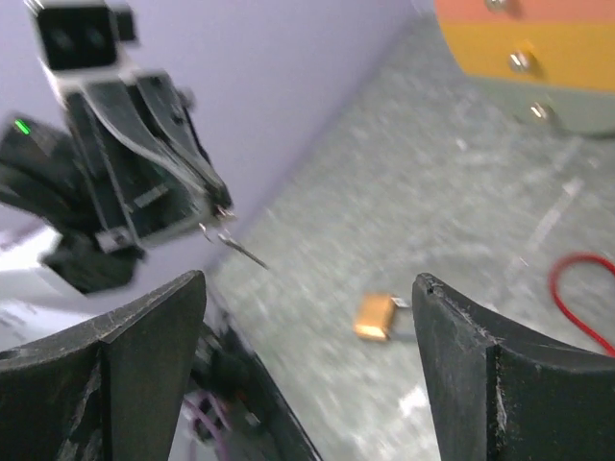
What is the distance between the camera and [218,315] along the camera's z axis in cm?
75.3

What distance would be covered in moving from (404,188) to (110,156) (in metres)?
0.459

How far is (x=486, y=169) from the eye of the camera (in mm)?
540

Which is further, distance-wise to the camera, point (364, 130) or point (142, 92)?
point (364, 130)

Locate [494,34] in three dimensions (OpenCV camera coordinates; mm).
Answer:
(193, -202, 417)

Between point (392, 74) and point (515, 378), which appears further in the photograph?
point (392, 74)

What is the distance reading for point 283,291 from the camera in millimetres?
679

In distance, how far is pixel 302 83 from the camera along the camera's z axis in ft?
2.695

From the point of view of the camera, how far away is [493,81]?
0.483m

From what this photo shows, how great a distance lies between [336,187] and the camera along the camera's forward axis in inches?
28.84

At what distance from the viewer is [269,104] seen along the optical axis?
31.70 inches

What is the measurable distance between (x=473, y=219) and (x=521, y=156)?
4.02 inches

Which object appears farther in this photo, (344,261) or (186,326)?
(344,261)

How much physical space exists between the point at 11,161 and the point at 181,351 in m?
0.245

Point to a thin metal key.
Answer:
(235, 245)

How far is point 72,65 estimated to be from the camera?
0.841 feet

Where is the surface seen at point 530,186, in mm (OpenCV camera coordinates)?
(268, -52, 485)

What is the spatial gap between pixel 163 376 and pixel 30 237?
348mm
